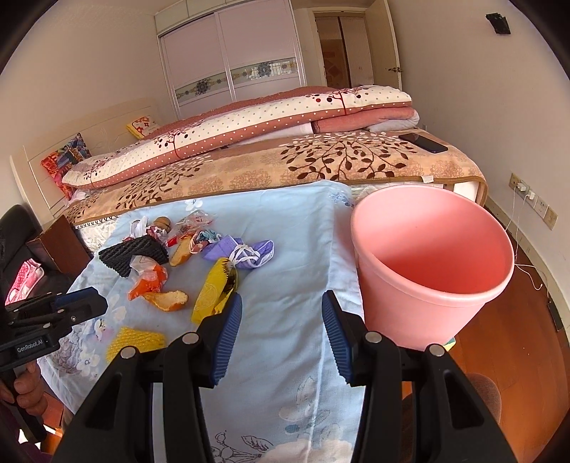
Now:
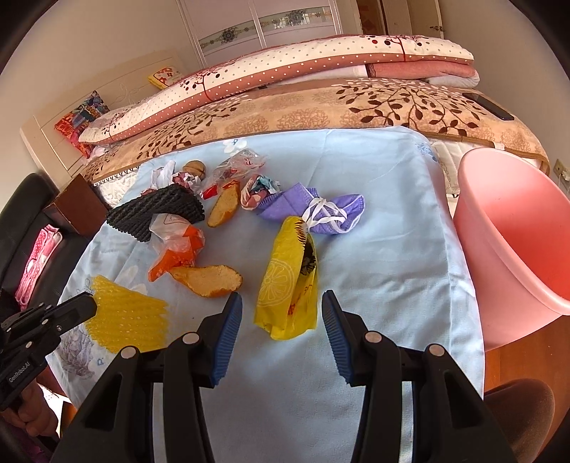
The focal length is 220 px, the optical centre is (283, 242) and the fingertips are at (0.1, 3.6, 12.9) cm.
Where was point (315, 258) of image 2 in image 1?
[235, 283]
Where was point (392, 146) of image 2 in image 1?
[310, 200]
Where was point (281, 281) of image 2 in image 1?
[209, 295]
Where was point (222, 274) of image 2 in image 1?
[177, 296]
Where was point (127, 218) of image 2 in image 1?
[114, 256]
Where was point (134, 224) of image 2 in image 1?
[118, 262]
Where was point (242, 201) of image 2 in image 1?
[190, 248]
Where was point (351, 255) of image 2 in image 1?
[261, 281]
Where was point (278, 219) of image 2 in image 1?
[214, 260]
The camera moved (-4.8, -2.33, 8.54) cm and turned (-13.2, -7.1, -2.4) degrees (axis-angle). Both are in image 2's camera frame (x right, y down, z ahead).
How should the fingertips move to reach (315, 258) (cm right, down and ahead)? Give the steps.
Match in image 1: (235, 283)
Lens distortion: small
Without the rotation = (235, 283) rotated by (13.2, 7.1, 2.4) degrees = (263, 230)
Disparity in x = 263 − 315 = -52 px
Pixels from centre = 263 − 283 = -20 px
Depth = (focal length × move right − pixels from centre × move ahead) ÷ disparity = (220 × (-4.8) − (-20) × 8.54) ÷ (-52) = (-1056 − (-170.8)) ÷ (-52) = -885.2 ÷ (-52) = 17.0 cm
Right of the camera = (x − centre x) × depth ÷ focal length = (315 − 283) × 17.0 ÷ 220 = 2.5 cm
Down from the camera = (y − centre y) × depth ÷ focal length = (258 − 242) × 17.0 ÷ 220 = 1.2 cm
From the fingertips = (right, down, depth) − fingertips = (2.5, 1.2, 17.0) − (0.1, 3.6, 12.9) = (2.4, -2.4, 4.1) cm
Between the fingers? no
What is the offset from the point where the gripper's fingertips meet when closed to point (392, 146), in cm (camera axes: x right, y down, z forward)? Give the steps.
Match in image 1: (310, 200)
Lens distortion: too large to triangulate
Estimated depth ≈ 23.7 cm
Right of the camera ≈ 14.0 cm
Down from the camera ≈ -12.2 cm
From the fingertips = (right, down, depth) − fingertips = (14.0, -12.2, 23.7) − (0.1, 3.6, 12.9) = (13.9, -15.8, 10.8) cm
Between the fingers? no
